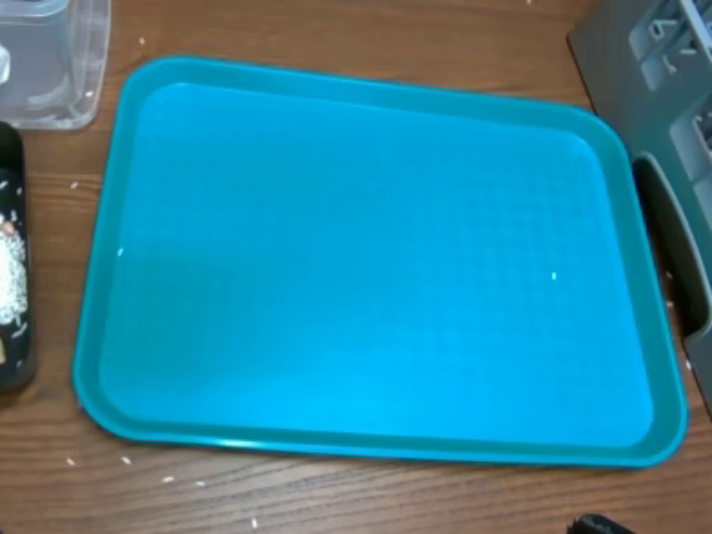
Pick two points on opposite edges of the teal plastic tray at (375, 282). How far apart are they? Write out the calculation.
Actual span: about 41.0 cm
Opposite edges: (94, 243), (659, 290)
Apparent span = sqrt((659 - 94)^2 + (290 - 243)^2) = 567 px
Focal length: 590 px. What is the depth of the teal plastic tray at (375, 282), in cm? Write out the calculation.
Distance = focal length * actual span / apparent span = 590 * 41.0 / 567 = 42.7 cm
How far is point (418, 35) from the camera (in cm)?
52.4
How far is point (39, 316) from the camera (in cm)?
38.4
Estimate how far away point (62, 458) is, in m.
0.35
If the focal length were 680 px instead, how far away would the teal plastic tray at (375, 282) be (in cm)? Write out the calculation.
Distance = focal length * actual span / apparent span = 680 * 41.0 / 567 = 49.2 cm
